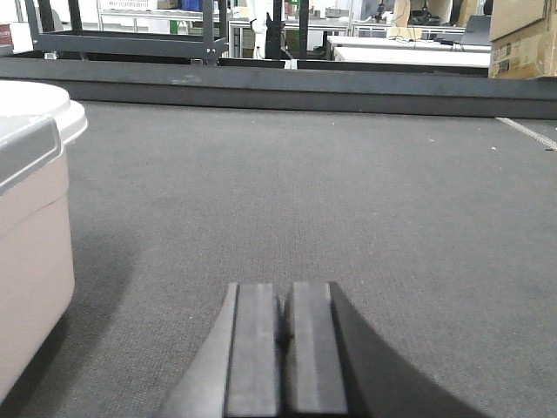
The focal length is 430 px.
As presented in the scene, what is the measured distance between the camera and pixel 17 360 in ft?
0.79

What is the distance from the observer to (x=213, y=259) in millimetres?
389

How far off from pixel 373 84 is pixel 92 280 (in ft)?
2.19

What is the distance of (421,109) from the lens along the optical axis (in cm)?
87.5

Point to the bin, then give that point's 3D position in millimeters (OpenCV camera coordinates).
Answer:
[30, 227], at (-132, 19, 233)

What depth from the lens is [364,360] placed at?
7.9 centimetres

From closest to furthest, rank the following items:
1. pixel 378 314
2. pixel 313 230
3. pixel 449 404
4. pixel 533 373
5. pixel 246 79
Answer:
1. pixel 449 404
2. pixel 533 373
3. pixel 378 314
4. pixel 313 230
5. pixel 246 79

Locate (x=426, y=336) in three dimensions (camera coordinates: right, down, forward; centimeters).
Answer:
(10.7, 10.2, 30.8)

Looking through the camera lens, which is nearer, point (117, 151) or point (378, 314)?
point (378, 314)

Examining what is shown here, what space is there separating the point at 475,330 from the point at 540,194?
30.4 centimetres

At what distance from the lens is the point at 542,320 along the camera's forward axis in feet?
1.07

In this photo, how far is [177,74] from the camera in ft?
2.79

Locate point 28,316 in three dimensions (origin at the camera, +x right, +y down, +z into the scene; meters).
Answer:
(-0.141, 0.070, 0.245)

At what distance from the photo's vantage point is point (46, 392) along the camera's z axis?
0.26 meters

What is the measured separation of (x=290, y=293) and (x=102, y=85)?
0.87 m

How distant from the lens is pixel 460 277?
14.74 inches

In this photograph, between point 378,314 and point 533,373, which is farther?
point 378,314

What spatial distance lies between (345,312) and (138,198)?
443 mm
